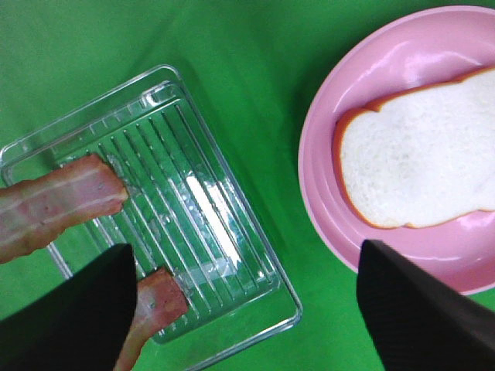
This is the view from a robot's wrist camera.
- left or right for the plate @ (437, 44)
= right
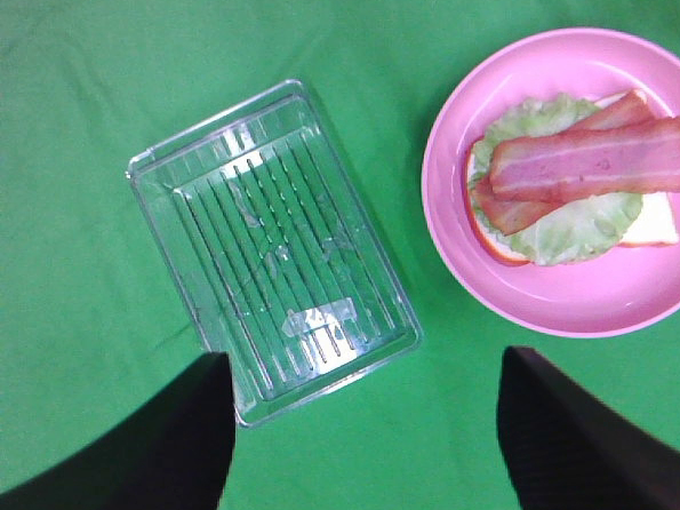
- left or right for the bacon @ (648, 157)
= right
